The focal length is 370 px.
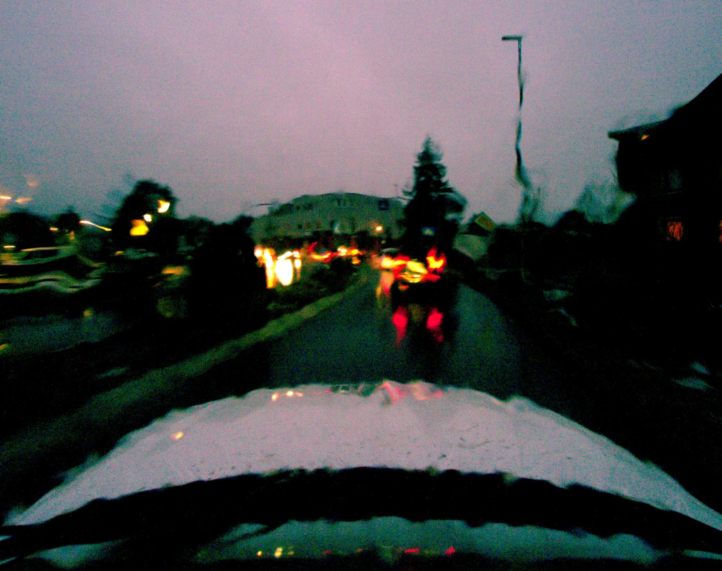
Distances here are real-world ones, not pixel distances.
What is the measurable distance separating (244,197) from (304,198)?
3197 cm

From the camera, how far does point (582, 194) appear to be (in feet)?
41.9

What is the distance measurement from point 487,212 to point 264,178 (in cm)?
2386

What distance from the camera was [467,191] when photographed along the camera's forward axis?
53.2 ft

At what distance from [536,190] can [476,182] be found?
2432 millimetres

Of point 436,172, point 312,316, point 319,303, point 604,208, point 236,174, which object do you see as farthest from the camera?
point 436,172

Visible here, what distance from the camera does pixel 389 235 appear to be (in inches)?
2460

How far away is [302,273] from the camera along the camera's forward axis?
1189 cm

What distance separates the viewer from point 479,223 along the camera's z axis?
53.5 feet

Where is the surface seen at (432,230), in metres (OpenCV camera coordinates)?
(5.91, -4.53, 30.07)

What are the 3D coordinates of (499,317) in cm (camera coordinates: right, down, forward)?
(305, 68, 826)

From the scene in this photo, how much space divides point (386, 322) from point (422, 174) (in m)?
36.8

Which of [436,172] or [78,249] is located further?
[436,172]

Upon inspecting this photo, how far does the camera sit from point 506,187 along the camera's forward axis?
15.9 metres

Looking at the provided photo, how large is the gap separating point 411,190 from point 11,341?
41.9 m

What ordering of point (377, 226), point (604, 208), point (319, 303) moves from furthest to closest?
point (377, 226) → point (604, 208) → point (319, 303)

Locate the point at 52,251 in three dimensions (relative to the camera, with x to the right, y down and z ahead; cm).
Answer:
(-2712, -295, 3154)

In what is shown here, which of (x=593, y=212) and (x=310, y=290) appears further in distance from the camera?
(x=593, y=212)

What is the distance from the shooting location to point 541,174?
1491cm

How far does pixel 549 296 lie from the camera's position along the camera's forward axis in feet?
31.1

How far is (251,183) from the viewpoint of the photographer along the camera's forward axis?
33.4m

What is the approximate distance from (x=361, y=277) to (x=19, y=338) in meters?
14.1

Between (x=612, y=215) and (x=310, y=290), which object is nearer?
(x=310, y=290)
